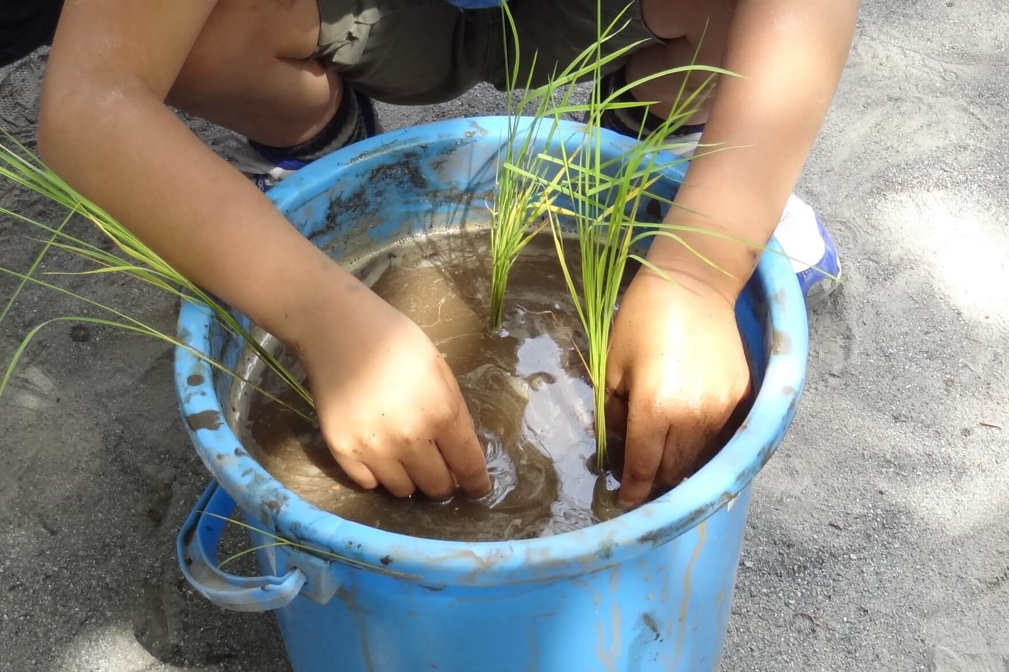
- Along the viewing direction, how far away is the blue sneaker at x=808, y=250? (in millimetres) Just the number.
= 1019
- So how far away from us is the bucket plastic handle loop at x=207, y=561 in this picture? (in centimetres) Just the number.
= 70.3
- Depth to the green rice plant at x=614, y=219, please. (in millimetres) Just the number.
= 751
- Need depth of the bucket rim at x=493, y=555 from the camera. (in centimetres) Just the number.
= 63.2
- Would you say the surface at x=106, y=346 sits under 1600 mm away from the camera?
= yep
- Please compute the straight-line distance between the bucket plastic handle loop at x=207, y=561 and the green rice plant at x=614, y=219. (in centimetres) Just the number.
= 28.1
